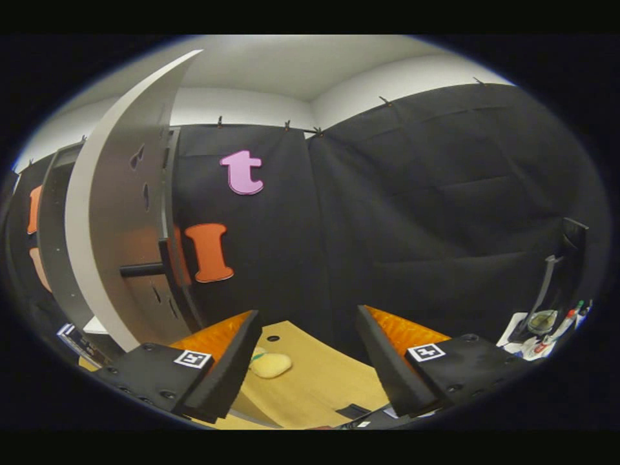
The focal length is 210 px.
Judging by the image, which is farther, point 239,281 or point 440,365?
point 239,281

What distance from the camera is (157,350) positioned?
6.6 centimetres

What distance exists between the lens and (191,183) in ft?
2.67

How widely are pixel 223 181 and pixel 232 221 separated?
219 millimetres

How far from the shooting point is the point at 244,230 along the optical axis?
36.64 inches

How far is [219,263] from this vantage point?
867mm

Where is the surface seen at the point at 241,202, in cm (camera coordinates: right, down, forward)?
(-31.4, -16.0, 92.8)

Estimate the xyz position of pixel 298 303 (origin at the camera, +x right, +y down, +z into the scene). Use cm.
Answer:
(-5.7, 42.3, 103.8)

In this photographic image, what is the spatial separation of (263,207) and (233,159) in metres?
0.31

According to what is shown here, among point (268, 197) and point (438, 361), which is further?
point (268, 197)

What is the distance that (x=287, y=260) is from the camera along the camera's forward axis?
1020mm

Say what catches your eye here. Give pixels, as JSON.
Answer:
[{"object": "wooden table", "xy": [319, 381]}]

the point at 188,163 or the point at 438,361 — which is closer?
the point at 438,361

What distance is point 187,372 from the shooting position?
0.06 meters

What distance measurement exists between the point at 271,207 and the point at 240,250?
0.27 metres

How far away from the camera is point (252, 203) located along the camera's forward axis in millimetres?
954

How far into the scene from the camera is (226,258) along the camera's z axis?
34.82 inches

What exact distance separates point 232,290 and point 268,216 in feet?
1.42
